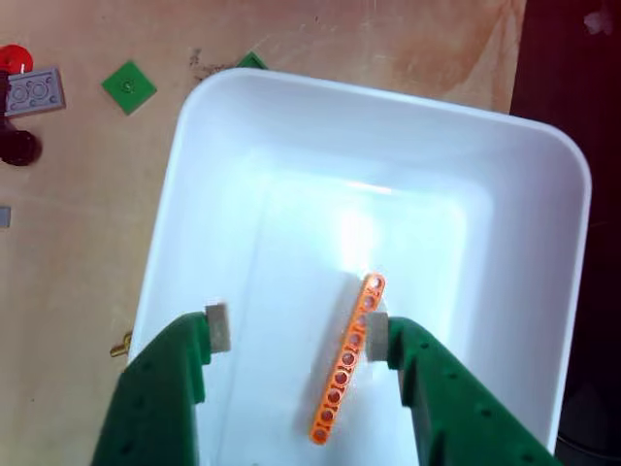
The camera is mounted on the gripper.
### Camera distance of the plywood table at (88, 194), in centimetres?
~25.6 centimetres

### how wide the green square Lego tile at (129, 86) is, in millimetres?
~29 millimetres

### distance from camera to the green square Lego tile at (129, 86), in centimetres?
~25.9 centimetres

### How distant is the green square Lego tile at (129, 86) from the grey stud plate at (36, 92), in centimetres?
~7.1 centimetres

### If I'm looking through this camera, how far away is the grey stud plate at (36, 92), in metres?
~0.254 metres

